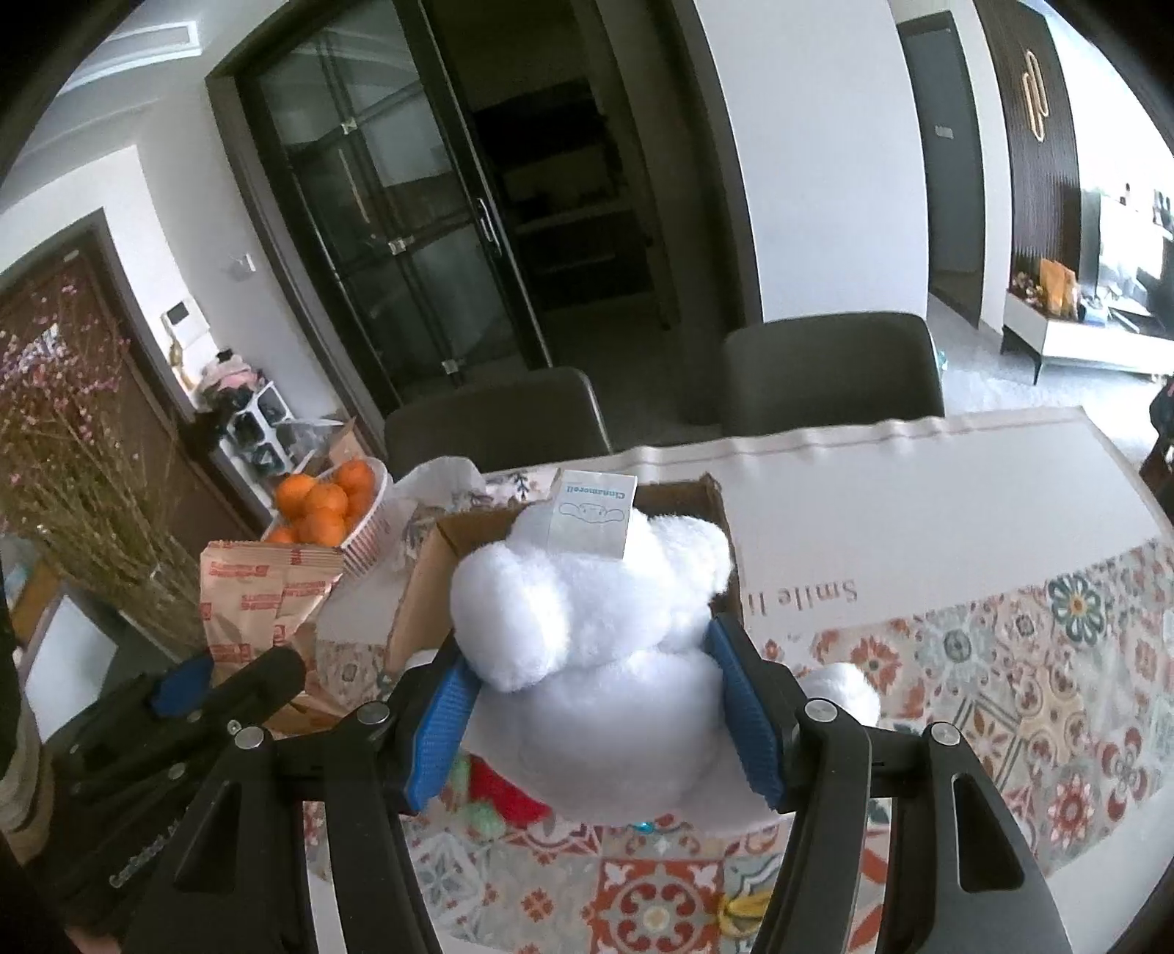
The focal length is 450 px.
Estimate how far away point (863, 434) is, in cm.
51.6
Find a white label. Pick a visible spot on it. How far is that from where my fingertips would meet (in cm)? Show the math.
Where the fingertips would meet: at (597, 630), depth ≈ 12.9 cm
White label: at (593, 505), depth ≈ 10.5 cm
Forward = object depth - fingertip depth = 10.5 - 12.9 = -2.4 cm
Right of the fingertips ≈ -0.1 cm
Down from the fingertips ≈ -3.7 cm
Straight-line distance = √(forward² + right² + down²) = √((-2.4)² + (-0.1)² + (-3.7)²) = 4.4 cm
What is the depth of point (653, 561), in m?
0.10
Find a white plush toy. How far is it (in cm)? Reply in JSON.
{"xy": [596, 710], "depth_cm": 9.2}
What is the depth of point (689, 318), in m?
1.48
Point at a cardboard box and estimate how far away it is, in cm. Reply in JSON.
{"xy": [422, 624], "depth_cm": 32.2}
